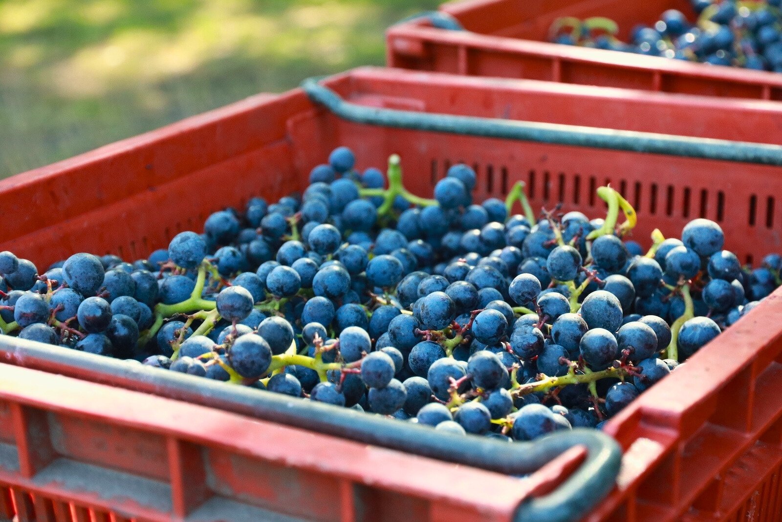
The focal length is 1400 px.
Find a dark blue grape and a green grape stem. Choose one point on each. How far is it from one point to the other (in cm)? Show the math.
Dark blue grape: pixel (532, 422), depth ≈ 45.7 cm
Green grape stem: pixel (567, 380), depth ≈ 48.9 cm
Offset in the image plane ≈ 1.9 cm
Depth offset = 48.9 − 45.7 = 3.2 cm
Straight-line distance = √(offset in the image plane² + depth offset²) = √(1.9² + 3.2²) = 3.7 cm
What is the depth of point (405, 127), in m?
0.702
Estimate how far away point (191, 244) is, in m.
0.565
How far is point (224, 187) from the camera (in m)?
0.682
